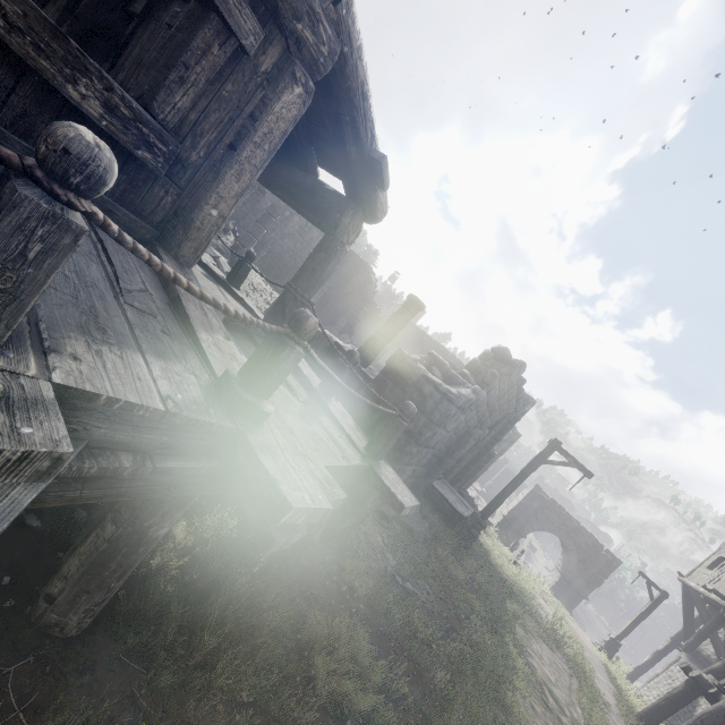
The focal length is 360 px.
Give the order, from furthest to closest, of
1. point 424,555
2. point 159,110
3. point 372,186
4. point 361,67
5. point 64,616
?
point 424,555 > point 372,186 > point 361,67 > point 159,110 > point 64,616

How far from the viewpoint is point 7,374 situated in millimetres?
1193

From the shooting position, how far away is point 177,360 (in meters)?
2.25

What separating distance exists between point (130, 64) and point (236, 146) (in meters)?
2.61

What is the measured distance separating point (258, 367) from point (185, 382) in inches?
18.1

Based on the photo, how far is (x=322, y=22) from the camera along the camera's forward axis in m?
3.21

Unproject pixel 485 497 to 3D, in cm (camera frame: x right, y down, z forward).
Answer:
(1958, 2157, 5775)

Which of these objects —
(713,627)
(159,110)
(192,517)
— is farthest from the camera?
(713,627)

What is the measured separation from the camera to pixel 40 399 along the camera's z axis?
47.5 inches

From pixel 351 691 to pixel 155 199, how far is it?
516 centimetres

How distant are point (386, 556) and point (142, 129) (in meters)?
7.36

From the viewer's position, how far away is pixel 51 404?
4.01 ft

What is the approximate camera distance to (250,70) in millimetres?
3146

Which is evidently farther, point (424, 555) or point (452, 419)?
point (424, 555)

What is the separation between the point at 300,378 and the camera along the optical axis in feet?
16.1

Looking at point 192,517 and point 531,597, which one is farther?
point 531,597

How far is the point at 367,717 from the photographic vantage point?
12.4 ft

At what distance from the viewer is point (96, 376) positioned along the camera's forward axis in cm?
153

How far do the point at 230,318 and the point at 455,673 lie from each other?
20.3ft

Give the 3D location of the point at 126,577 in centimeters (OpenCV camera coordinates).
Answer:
(-167, 152, 257)

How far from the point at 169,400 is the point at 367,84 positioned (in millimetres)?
4001

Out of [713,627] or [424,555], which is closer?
[424,555]

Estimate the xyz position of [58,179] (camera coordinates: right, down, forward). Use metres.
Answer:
(-0.91, -0.55, 1.08)
